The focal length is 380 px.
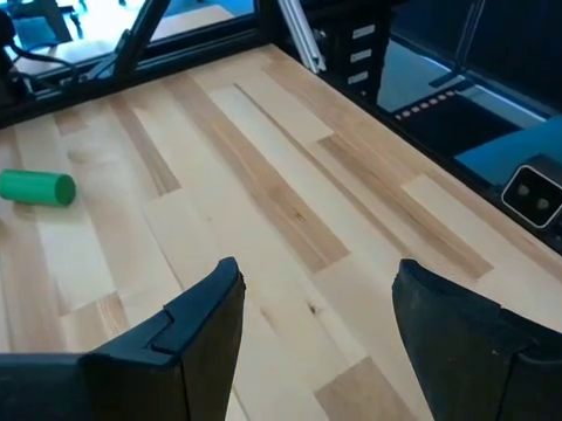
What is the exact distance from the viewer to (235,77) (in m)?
0.507

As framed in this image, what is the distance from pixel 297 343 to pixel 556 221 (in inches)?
8.94

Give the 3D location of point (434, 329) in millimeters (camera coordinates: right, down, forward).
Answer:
(33, 26, 81)

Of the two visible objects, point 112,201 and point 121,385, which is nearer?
point 121,385

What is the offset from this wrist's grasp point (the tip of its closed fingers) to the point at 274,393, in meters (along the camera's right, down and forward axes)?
(-0.015, 0.099, 0.134)

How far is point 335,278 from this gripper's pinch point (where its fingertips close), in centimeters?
19.5

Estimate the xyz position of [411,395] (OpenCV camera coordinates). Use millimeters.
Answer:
(84, 119, 240)

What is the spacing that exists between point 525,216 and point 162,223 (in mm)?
314

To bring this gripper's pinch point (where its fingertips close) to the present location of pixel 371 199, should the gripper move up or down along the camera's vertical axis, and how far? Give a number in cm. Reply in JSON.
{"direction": "up", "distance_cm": 3.1}

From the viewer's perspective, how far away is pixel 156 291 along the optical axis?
29.6cm

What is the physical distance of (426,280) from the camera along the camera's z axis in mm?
90

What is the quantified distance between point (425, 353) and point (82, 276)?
297mm

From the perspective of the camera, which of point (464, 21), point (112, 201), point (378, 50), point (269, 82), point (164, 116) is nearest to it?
point (112, 201)

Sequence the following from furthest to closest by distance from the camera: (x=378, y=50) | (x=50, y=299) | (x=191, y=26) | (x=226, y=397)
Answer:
(x=378, y=50) > (x=191, y=26) > (x=50, y=299) > (x=226, y=397)

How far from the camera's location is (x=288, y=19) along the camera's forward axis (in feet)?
1.679

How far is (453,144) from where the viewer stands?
163.0 cm

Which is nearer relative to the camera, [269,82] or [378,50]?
[269,82]

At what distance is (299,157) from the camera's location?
1.299ft

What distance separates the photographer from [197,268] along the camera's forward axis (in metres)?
0.310

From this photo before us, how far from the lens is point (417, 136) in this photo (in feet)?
1.353

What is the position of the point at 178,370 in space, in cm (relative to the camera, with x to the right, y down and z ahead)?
(-1.6, 2.4, 5.7)

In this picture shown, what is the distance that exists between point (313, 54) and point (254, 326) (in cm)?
38.3

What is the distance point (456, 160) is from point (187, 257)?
27.9 centimetres

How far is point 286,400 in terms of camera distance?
0.790 feet

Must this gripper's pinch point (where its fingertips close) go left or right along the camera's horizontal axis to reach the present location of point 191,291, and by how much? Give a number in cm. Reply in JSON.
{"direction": "left", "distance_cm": 3.0}

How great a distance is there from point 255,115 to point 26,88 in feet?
0.905

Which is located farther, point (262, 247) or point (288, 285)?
point (262, 247)
